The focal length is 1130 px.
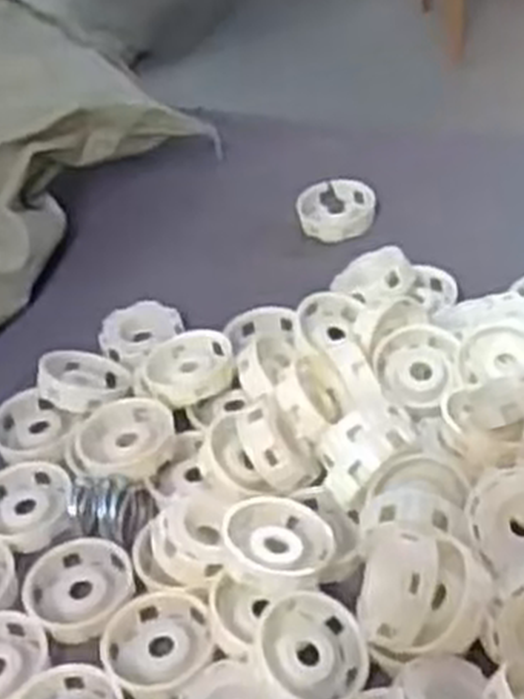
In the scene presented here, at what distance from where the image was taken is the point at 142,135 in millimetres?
886

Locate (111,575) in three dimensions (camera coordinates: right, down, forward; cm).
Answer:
(-8.5, 12.8, 64.3)

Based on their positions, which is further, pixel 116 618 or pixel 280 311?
pixel 280 311

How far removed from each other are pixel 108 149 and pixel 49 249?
108 millimetres

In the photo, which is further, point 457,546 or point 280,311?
point 280,311

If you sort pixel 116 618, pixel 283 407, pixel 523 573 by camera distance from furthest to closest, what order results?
pixel 283 407 > pixel 116 618 > pixel 523 573

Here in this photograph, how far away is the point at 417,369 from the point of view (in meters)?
0.700

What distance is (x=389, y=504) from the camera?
0.590 meters

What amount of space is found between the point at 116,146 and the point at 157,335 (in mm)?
203

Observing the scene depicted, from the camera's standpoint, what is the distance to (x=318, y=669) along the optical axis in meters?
0.561

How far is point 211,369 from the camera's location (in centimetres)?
72.0

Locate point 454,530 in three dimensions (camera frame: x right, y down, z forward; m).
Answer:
(0.101, 0.095, 0.586)

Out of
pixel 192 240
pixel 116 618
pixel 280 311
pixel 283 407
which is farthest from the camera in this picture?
pixel 192 240

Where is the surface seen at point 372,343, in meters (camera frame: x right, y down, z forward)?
(0.070, -0.004, 0.711)

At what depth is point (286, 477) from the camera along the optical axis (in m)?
0.647

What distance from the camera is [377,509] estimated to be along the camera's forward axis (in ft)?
1.961

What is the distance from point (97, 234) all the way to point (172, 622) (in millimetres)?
344

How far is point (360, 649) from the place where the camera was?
1.858 feet

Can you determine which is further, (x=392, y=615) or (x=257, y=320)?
(x=257, y=320)

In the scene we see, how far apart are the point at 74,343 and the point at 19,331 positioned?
50 mm

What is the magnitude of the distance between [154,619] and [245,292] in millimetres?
269

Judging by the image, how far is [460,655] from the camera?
55.0 centimetres

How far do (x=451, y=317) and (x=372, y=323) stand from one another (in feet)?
0.212
